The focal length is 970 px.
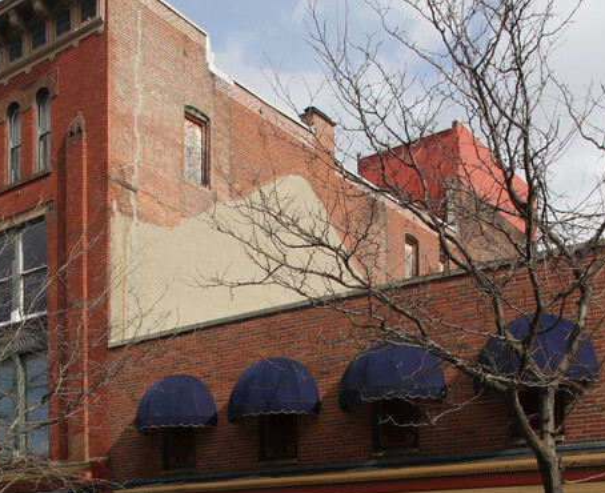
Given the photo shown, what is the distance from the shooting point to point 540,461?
10.7m

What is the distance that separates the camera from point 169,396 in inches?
705

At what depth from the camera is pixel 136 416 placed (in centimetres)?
1839

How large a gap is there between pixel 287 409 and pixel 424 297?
3036 millimetres

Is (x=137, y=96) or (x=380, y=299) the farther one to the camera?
(x=137, y=96)

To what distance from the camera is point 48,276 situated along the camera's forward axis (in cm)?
2165

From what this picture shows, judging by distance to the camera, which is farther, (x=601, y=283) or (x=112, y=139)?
(x=112, y=139)

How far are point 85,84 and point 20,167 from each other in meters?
3.00

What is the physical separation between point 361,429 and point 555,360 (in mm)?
3884

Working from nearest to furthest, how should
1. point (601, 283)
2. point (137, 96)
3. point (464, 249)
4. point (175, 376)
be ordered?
point (464, 249) → point (601, 283) → point (175, 376) → point (137, 96)

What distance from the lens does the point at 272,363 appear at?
55.6 ft

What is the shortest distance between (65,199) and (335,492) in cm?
974

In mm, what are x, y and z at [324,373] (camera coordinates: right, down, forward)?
(387, 2249, 16945)

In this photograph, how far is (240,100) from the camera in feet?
85.8

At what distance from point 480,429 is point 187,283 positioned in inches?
370

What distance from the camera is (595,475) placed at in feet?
44.8

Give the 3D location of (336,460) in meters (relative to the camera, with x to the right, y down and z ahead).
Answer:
(0.59, 3.71, 16.52)

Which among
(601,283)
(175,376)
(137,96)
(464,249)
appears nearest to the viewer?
(464,249)

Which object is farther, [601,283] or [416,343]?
[601,283]

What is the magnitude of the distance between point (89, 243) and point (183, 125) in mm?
4275

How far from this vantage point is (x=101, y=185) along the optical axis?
21.2m

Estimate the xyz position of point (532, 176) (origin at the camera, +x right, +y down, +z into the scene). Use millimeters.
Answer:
(2708, -807, 11668)

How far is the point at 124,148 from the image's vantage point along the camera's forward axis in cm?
2180
